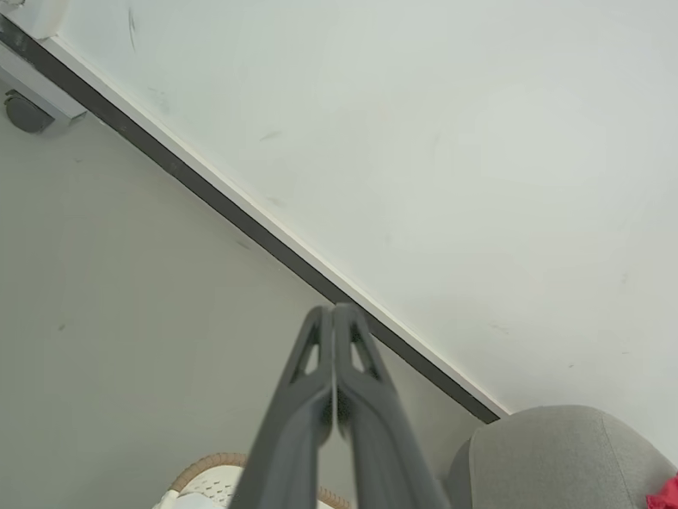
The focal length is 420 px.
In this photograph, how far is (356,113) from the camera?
67.7cm

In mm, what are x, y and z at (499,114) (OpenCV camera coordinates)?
(238, -207, 646)

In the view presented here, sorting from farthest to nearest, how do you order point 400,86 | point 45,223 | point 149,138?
point 149,138
point 400,86
point 45,223

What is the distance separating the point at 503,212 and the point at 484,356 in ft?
1.117

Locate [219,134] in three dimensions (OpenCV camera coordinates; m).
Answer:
(-0.205, -0.205, 0.729)

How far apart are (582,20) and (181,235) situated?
663mm

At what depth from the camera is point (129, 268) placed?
607mm

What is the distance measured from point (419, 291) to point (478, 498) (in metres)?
0.372

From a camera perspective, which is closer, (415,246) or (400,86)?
(400,86)

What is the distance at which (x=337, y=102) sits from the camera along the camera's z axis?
0.673 metres

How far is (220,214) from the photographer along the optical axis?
31.88 inches

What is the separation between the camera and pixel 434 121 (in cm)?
66.6

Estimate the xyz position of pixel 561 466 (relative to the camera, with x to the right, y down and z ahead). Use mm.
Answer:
(315, 299, 577)

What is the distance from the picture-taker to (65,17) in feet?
2.179

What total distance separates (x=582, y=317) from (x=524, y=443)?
29.5 centimetres

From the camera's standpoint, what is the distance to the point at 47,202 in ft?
1.894

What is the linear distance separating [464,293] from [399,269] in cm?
13.4

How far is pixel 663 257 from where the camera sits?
717 mm

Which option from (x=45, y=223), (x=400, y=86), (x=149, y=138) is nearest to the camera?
(x=45, y=223)

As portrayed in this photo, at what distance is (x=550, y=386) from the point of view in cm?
91.2

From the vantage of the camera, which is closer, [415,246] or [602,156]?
[602,156]

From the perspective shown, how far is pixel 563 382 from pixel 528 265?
32.2 centimetres
